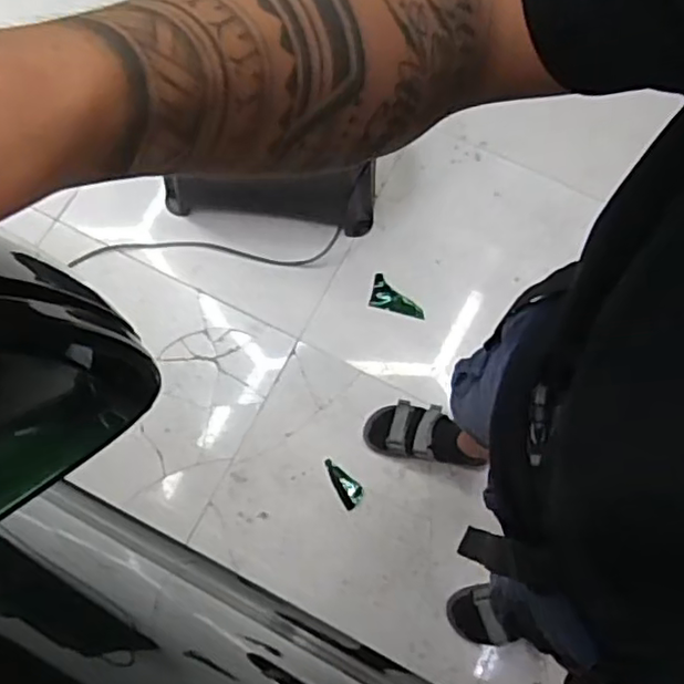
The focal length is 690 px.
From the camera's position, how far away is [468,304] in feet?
4.977

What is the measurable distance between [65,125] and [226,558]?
1.271 metres

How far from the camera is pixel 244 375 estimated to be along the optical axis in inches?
56.82

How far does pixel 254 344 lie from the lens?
1.453 m

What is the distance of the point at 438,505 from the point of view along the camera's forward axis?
53.09 inches

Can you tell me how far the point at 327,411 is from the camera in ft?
4.547

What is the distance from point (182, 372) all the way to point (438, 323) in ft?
1.822

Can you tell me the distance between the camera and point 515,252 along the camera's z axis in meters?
1.508

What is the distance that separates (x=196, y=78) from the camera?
0.173 metres

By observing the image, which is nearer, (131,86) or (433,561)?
(131,86)

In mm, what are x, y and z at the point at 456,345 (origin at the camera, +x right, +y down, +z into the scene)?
(248, 9, 1503)

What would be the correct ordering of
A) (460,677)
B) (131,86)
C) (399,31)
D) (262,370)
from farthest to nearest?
(262,370) > (460,677) > (399,31) > (131,86)

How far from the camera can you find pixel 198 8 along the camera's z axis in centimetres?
18.3

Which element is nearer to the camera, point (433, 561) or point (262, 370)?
point (433, 561)

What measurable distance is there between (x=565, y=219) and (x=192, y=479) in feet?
3.119

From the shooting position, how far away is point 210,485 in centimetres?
136.6

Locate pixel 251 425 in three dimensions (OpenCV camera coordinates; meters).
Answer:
(-0.179, 0.167, 1.376)

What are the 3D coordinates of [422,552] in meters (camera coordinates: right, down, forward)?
(0.153, 0.403, 1.321)

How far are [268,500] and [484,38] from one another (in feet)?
3.891

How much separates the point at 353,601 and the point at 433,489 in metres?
0.260

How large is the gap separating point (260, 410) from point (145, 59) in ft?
4.109

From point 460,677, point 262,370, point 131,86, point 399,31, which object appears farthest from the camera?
point 262,370
